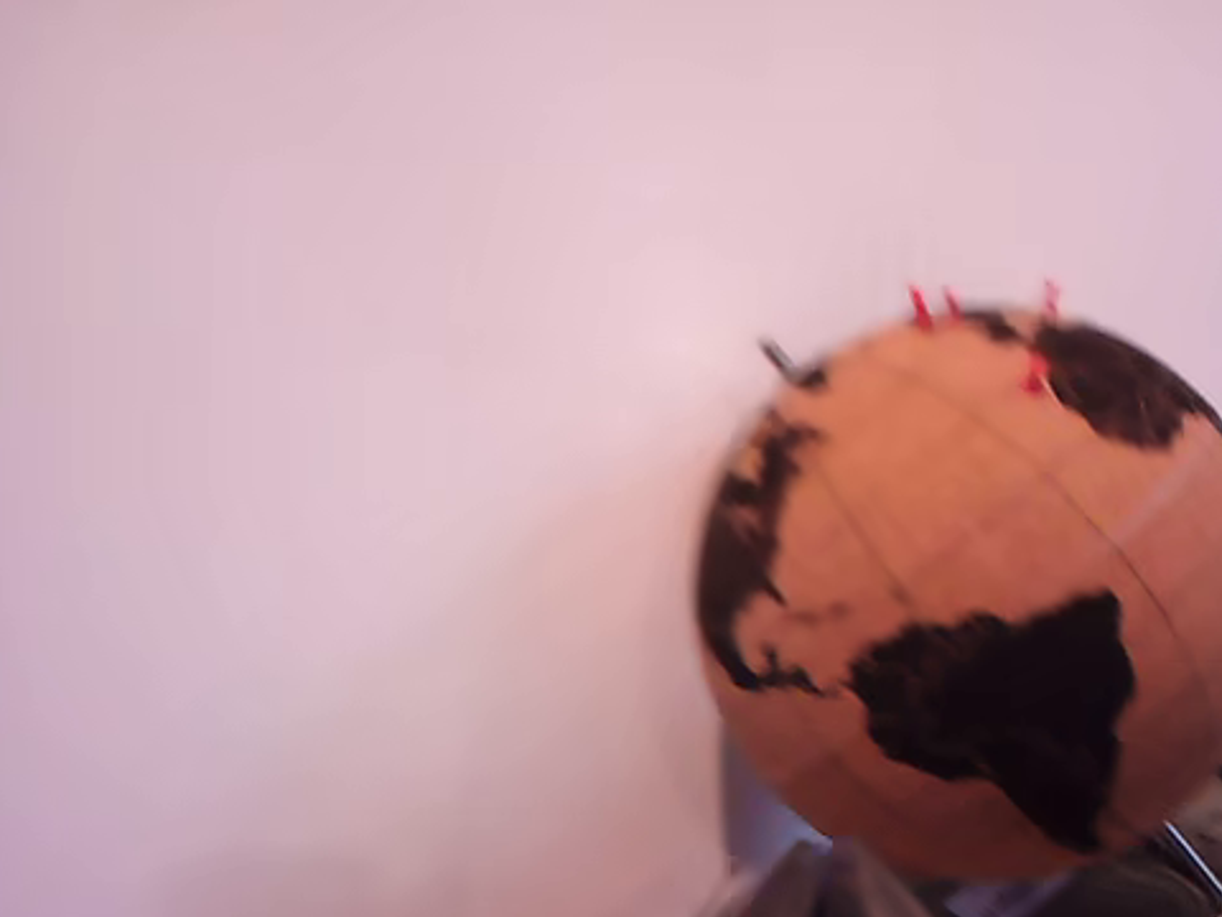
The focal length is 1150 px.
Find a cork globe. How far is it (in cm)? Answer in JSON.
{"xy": [989, 554], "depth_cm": 39.4}
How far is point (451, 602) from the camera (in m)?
0.522
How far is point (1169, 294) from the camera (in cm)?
71.3
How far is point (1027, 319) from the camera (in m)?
0.442
